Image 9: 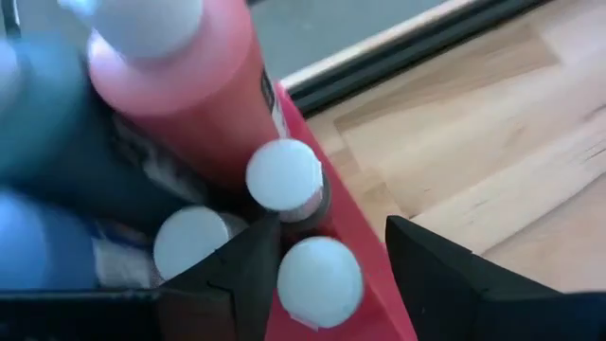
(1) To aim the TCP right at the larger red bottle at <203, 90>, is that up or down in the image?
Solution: Up
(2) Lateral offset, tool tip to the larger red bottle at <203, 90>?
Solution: 3.7 cm to the left
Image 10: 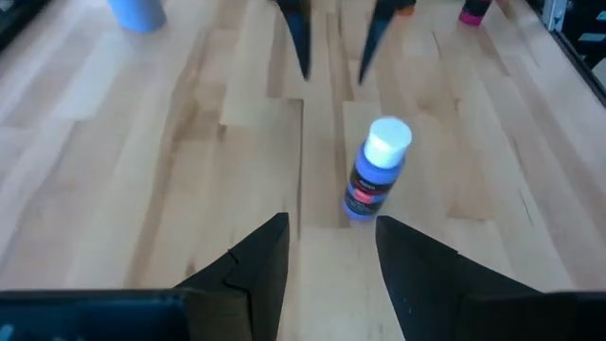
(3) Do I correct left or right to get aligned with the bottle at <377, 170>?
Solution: Right
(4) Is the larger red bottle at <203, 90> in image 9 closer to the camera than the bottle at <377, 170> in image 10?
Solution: Yes
